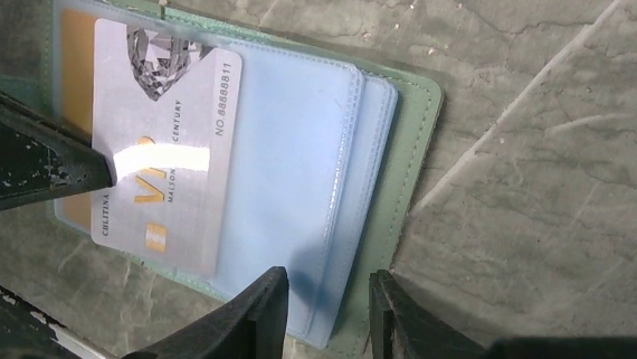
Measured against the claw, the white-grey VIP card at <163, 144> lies left.
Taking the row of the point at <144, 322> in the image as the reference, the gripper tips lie above it.
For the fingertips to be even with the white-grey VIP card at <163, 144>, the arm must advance 0.040 metres.
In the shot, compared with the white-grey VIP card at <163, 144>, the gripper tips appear lower.
